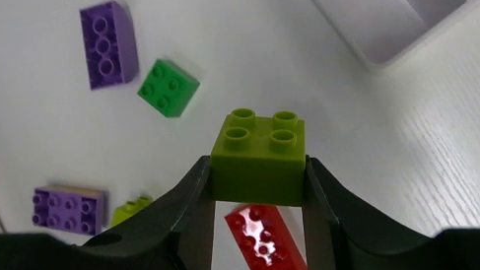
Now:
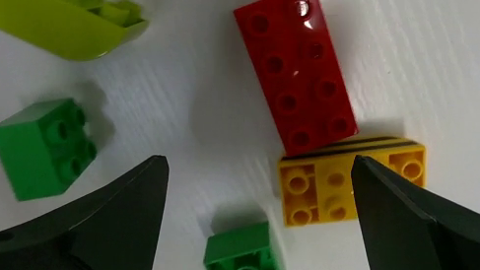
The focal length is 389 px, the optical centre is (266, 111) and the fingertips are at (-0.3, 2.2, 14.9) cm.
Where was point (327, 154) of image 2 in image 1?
out of view
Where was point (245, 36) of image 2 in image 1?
[232, 229]
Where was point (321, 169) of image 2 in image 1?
out of view
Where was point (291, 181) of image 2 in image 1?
out of view
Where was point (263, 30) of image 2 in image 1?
[241, 224]
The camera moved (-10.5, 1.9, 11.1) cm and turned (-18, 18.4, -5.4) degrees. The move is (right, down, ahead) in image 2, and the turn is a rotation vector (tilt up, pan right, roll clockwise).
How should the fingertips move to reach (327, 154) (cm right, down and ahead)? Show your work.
In image 1: out of view, so can't triangulate
Depth ≈ 16.7 cm
Right of the camera = (x - centre x) · depth / focal length = (327 - 266) · 16.7 / 389 = 2.6 cm
Down from the camera = (y - centre y) · depth / focal length = (154 - 111) · 16.7 / 389 = 1.8 cm
From the fingertips = (right, down, depth) - fingertips = (2.6, 1.8, 16.7) - (-0.3, 2.2, 14.9) = (2.9, -0.4, 1.8) cm
Between the fingers? maybe
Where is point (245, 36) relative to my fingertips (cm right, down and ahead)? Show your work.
In image 1: (232, 229)
Lens distortion: small
With the camera's turn undone = (232, 229) rotated by (18, -18.4, 5.4) degrees = (96, 97)
Disparity in x = 96 - 245 = -149 px
Pixels from centre = 96 - 266 = -170 px
Depth = (focal length · move right - pixels from centre · move ahead) / disparity = (389 · (-10.5) - (-170) · 11.1) / (-149) = (-4084.5 - (-1887)) / (-149) = -2197.5 / (-149) = 14.7 cm
Right of the camera = (x - centre x) · depth / focal length = (245 - 266) · 14.7 / 389 = -0.8 cm
Down from the camera = (y - centre y) · depth / focal length = (36 - 111) · 14.7 / 389 = -2.8 cm
From the fingertips = (right, down, depth) - fingertips = (-0.8, -2.8, 14.7) - (-0.3, 2.2, 14.9) = (-0.5, -5.0, -0.2) cm
Between the fingers? no
